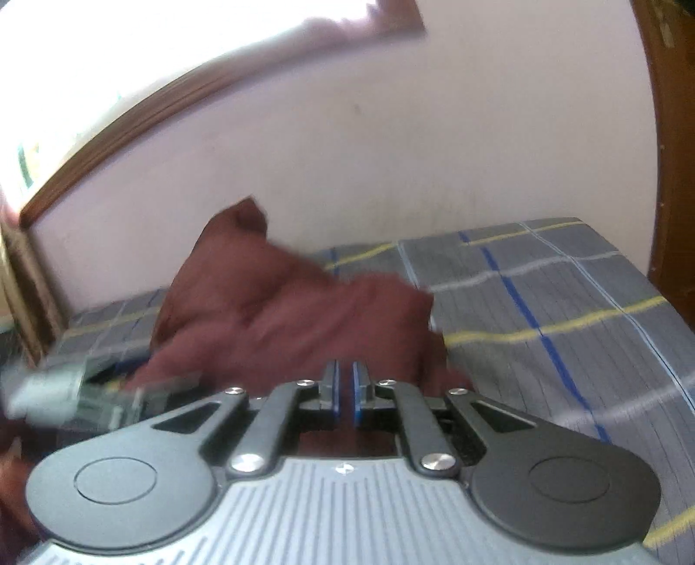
The surface at (558, 407) has a depth from the camera of 19.7 cm.
The distance from the camera to the surface at (479, 259) is 40.7 cm.
The segment joining the surface at (613, 416) and the surface at (620, 369) has a length of 5.3 cm.
Measured from the camera, the closer of the surface at (620, 369) and the surface at (613, 416) is the surface at (613, 416).
The surface at (606, 217) appears at a camera distance of 52.6 cm.
Measured from the camera, the surface at (129, 314) is 59.2 cm away.
Along the camera's viewing axis, the surface at (308, 68) is 46.9 cm out.
The estimated distance from the surface at (606, 217) to the surface at (479, 259) is 42.6 cm.
